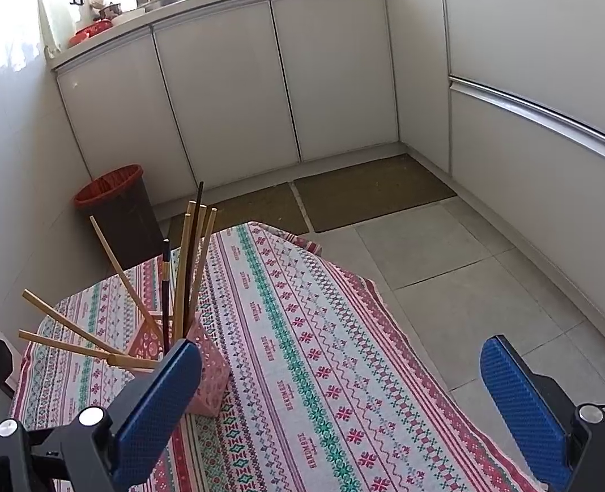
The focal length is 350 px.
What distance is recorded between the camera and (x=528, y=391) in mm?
71

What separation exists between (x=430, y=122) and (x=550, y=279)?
1.988ft

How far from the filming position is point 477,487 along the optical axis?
0.219 m

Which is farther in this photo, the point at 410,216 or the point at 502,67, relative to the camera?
the point at 410,216

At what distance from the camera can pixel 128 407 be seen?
0.074 meters

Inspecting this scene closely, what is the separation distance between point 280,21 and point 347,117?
0.431m

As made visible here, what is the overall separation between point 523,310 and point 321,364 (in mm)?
534

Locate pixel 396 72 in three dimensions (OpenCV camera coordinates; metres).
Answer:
(0.324, -0.626, 1.110)

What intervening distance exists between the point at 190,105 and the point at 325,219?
0.602m

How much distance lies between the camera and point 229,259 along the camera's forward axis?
1.852 feet

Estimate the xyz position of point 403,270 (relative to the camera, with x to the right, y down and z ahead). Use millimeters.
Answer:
(247, 61, 837)

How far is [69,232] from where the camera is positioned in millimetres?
928

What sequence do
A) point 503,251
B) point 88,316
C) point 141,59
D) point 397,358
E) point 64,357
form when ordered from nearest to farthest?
point 397,358 → point 64,357 → point 88,316 → point 503,251 → point 141,59

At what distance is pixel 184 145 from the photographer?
1.154 meters

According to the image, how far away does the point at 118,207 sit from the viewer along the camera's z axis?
94.7cm

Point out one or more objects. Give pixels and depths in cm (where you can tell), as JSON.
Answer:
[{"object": "tablecloth", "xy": [326, 404], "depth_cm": 33.1}, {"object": "holder", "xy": [209, 376]}]

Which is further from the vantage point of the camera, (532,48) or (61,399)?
(532,48)

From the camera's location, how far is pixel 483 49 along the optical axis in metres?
0.616
